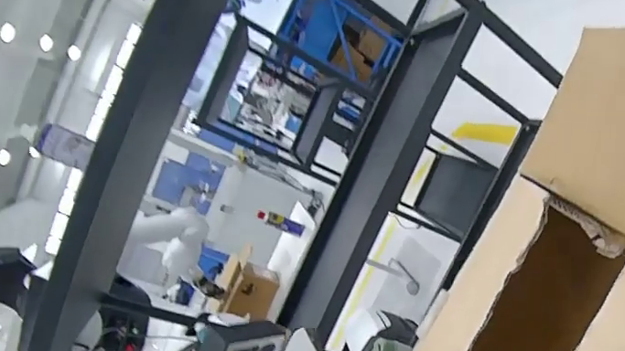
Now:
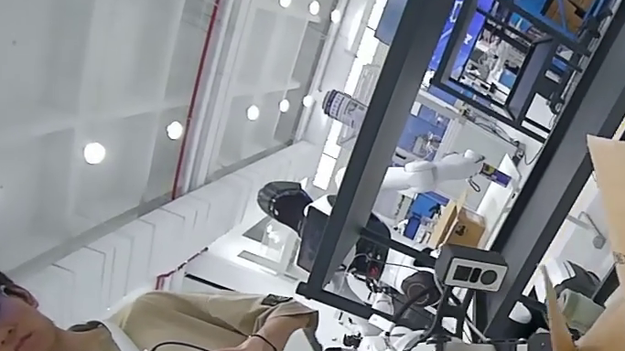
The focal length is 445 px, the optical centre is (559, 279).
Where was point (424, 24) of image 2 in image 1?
[165, 54]
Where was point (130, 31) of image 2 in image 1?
out of view
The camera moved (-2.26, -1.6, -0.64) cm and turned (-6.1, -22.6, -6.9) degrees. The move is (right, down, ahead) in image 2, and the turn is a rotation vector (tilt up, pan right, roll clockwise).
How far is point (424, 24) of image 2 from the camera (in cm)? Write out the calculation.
Match in image 1: (165, 54)
Lens distortion: too large to triangulate
Estimated depth ≈ 63.9 cm
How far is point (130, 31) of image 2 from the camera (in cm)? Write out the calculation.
Match in image 1: out of view, so can't triangulate
Estimated depth ≈ 371.0 cm
